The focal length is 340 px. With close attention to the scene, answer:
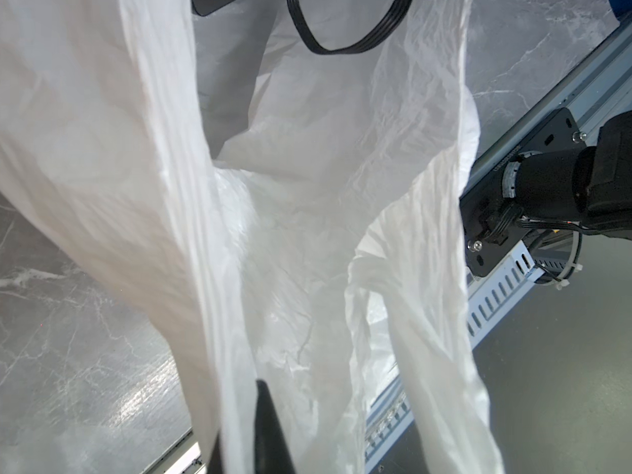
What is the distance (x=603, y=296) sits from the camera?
46.5 cm

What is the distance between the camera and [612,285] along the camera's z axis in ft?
1.55

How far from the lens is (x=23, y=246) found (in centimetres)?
20.4

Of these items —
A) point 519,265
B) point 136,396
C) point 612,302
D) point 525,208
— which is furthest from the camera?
point 612,302

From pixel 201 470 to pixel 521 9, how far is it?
52.2 cm

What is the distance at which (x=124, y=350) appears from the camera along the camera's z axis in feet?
0.78

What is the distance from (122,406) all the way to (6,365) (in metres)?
0.08

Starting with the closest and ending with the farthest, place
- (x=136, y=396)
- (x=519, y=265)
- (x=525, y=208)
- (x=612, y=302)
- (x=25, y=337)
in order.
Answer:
(x=25, y=337) < (x=136, y=396) < (x=525, y=208) < (x=519, y=265) < (x=612, y=302)

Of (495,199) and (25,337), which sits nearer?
(25,337)

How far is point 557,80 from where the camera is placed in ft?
1.40

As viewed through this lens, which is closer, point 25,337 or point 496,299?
point 25,337

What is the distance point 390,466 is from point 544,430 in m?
0.19

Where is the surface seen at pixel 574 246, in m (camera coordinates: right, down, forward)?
(0.269, 0.006, 0.426)

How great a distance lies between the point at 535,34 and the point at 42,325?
541 millimetres

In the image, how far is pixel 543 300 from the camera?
42.4cm

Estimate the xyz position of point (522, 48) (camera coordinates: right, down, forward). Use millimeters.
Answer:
(218, -192, 402)

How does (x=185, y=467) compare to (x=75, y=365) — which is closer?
(x=75, y=365)

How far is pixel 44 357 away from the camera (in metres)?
0.21

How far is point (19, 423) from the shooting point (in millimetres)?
211

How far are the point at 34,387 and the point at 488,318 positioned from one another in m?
0.40

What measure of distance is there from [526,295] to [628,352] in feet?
0.56

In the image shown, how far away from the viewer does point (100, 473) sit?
0.24 metres

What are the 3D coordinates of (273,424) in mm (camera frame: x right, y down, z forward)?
(-11, 40, 82)
